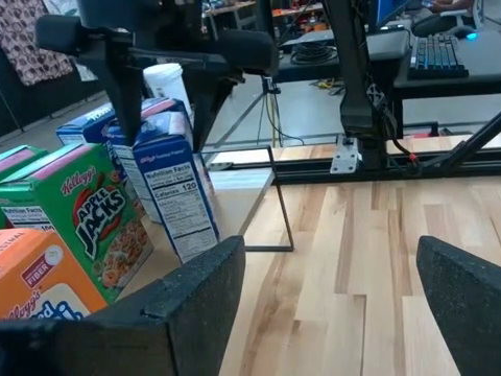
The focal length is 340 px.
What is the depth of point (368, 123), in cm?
59.0
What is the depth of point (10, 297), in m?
0.146
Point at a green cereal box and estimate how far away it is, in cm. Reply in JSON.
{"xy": [63, 194], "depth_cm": 24.9}
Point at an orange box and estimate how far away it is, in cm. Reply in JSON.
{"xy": [28, 281], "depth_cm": 15.4}
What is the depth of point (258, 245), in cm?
55.3
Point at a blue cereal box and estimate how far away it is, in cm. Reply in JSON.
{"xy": [171, 167], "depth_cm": 26.7}
